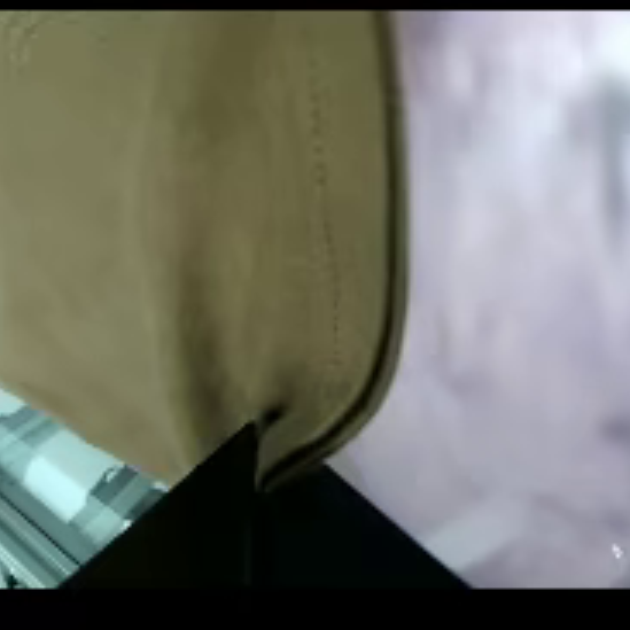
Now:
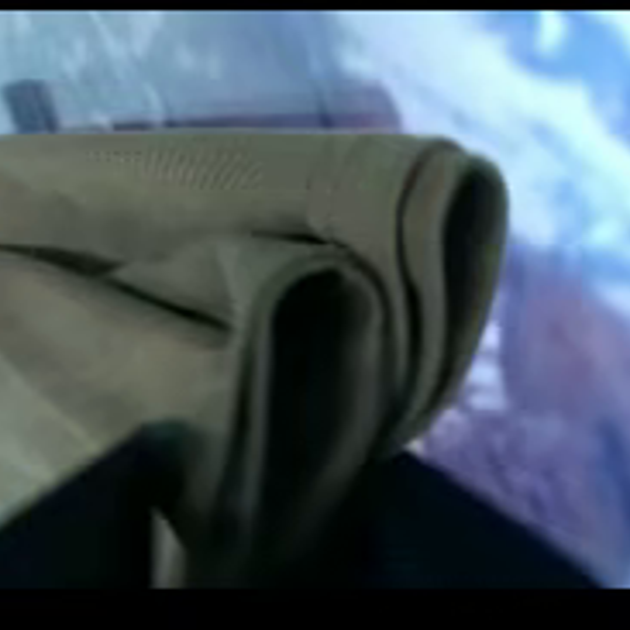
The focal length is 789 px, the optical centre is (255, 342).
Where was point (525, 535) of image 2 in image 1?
on the gripper
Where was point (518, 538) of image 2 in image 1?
on the gripper
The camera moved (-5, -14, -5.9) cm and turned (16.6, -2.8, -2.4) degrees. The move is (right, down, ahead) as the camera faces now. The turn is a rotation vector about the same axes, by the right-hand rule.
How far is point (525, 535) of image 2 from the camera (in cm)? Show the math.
Same point in image 1: it moves with the camera, so can't triangulate
Depth ≈ 13.6 cm
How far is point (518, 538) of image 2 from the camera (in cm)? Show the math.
Same point in image 1: it moves with the camera, so can't triangulate
Depth ≈ 13.4 cm
